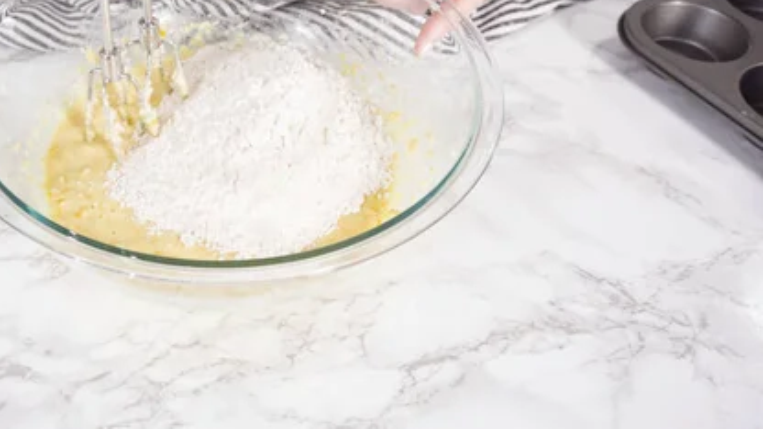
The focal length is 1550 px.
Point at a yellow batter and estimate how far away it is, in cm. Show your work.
Position in the image: (118, 220)
Opposite edges: (44, 180), (389, 217)
Size in pixels = √((389 - 44)² + (217 - 180)²) = 347 px
Real size ≈ 17.7 cm
Distance = focal length × real size / size in pixels = 1550 × 17.7 / 347 = 79.1 cm
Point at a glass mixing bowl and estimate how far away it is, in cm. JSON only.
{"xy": [230, 2], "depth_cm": 90.2}
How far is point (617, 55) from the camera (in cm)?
91.5
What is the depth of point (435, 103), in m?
0.832
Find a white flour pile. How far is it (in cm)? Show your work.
Position in the image: (255, 154)
Opposite edges: (112, 195), (380, 121)
Size in pixels = √((380 - 112)² + (195 - 121)²) = 278 px
Real size ≈ 14.1 cm
Distance = focal length × real size / size in pixels = 1550 × 14.1 / 278 = 78.6 cm
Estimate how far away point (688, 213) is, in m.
0.818
